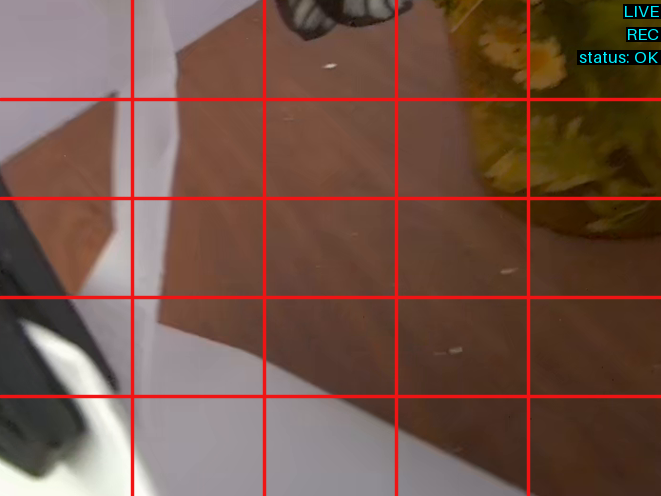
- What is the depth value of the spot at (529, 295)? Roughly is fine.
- Approximately 0.37 meters.
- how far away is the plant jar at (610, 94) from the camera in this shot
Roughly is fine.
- That's 0.32 meters.
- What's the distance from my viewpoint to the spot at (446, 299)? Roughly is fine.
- Looks like 0.37 meters.
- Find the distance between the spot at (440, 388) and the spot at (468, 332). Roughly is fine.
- They're about 0.03 meters apart.
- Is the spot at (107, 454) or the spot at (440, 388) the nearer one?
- Looks like the spot at (107, 454).
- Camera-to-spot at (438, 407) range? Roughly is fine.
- 0.34 meters from the camera.
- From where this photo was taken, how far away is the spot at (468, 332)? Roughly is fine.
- That's 0.36 meters.
